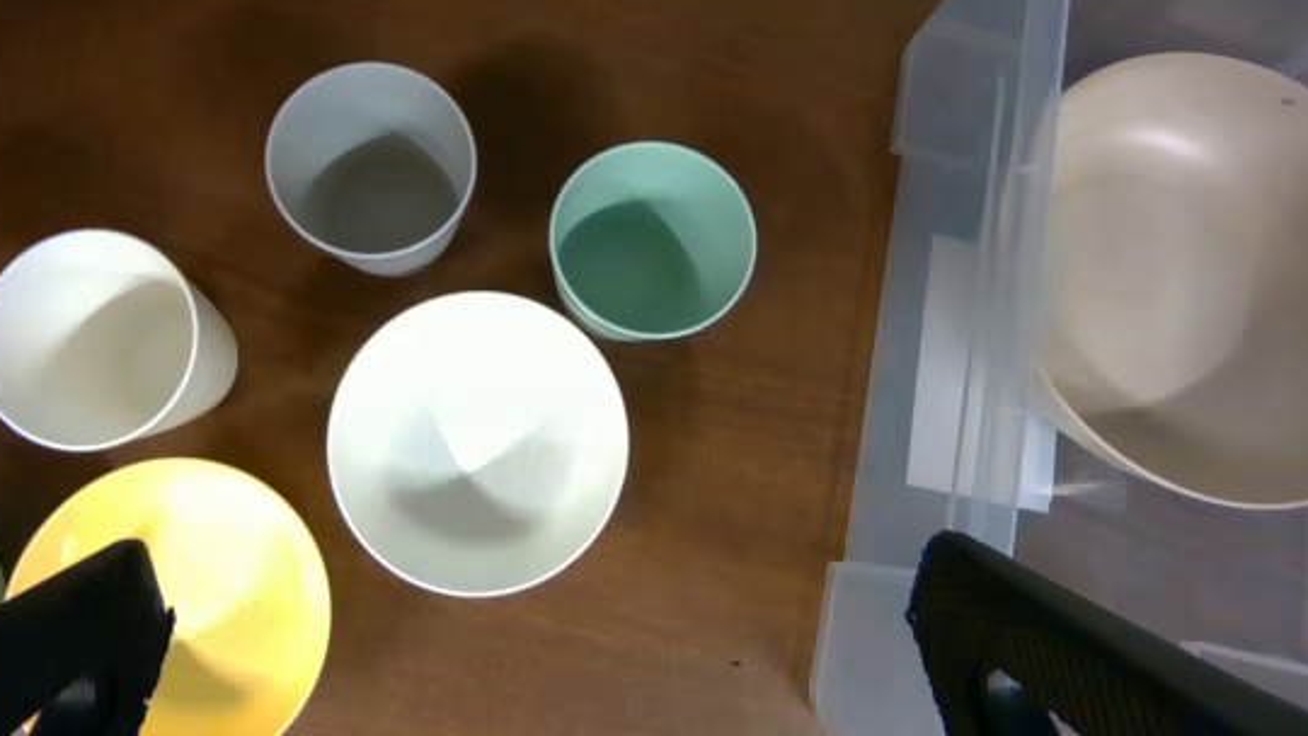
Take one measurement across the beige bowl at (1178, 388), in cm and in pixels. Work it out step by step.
True size ≈ 19.5 cm
Opposite edges: (1178, 54), (1178, 490)
Apparent size = 490 − 54 = 436 px
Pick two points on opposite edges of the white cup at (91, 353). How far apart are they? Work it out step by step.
True size ≈ 9.3 cm
Opposite edges: (13, 427), (179, 272)
Apparent size = √((179 − 13)² + (427 − 272)²) = 227 px
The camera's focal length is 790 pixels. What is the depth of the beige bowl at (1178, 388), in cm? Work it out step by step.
Depth = focal length × true size ÷ apparent size = 790 × 19.5 ÷ 436 = 35.3 cm
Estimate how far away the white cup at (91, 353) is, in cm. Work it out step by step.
Depth = focal length × true size ÷ apparent size = 790 × 9.3 ÷ 227 = 32.4 cm
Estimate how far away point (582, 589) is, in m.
0.352
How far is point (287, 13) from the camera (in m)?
0.392
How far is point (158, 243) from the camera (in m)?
0.366
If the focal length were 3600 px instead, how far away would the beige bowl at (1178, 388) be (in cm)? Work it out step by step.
Depth = focal length × true size ÷ apparent size = 3600 × 19.5 ÷ 436 = 161.0 cm
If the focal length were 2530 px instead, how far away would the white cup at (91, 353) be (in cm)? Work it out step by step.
Depth = focal length × true size ÷ apparent size = 2530 × 9.3 ÷ 227 = 103.7 cm
